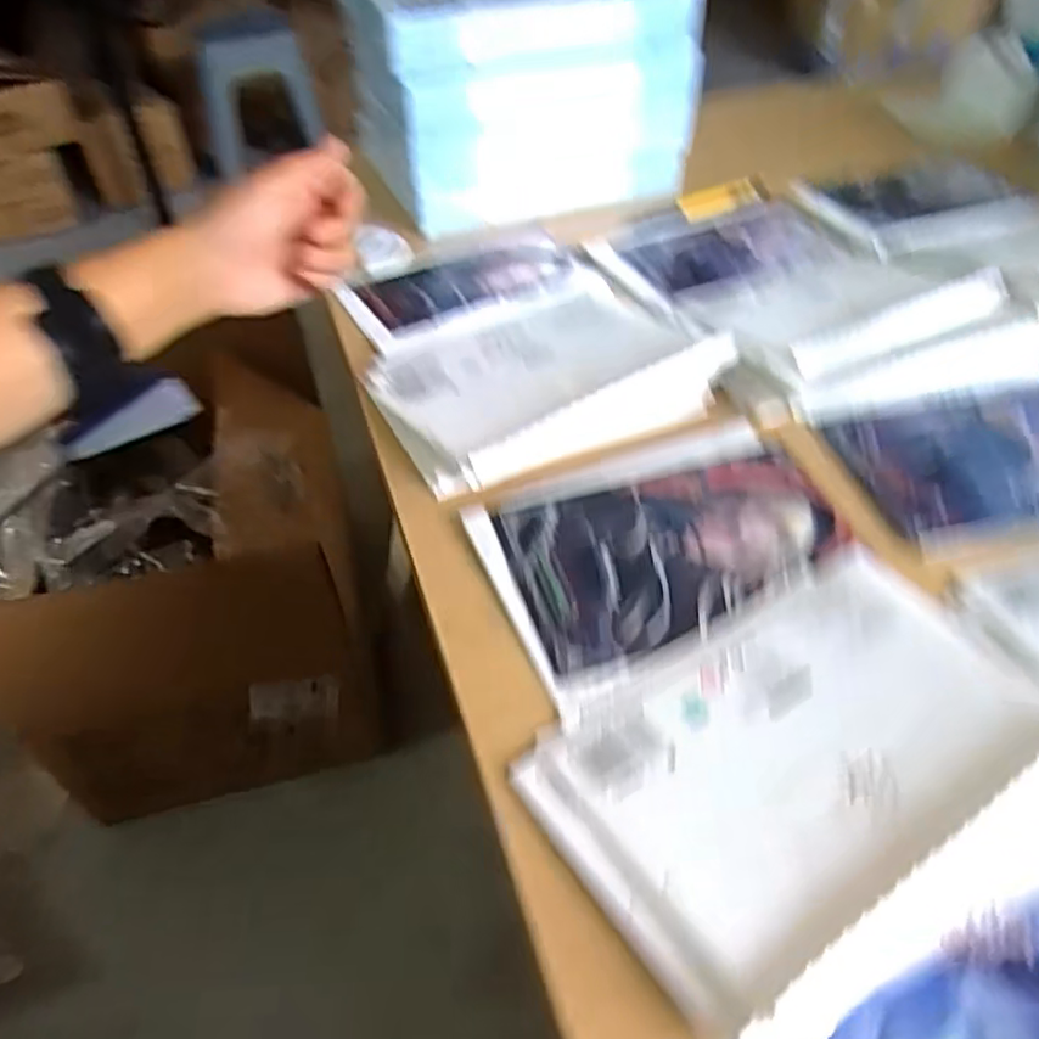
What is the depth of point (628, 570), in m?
0.384
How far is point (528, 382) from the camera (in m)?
0.462
